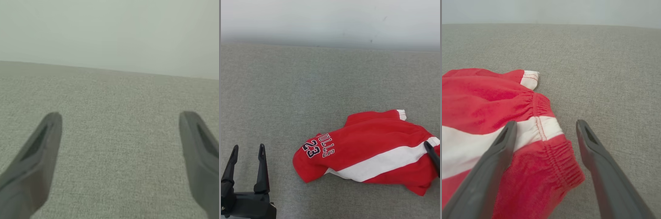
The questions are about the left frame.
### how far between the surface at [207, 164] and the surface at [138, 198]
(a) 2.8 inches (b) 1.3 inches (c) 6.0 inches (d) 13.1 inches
c

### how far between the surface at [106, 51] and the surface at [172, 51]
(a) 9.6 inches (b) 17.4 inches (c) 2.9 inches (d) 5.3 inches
d

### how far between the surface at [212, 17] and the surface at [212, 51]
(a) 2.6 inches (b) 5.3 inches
a

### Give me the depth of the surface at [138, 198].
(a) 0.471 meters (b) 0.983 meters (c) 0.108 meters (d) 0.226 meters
d

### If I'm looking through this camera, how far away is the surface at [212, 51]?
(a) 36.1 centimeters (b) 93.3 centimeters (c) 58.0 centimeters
c

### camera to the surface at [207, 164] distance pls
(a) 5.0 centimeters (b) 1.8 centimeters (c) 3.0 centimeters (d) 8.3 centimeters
d

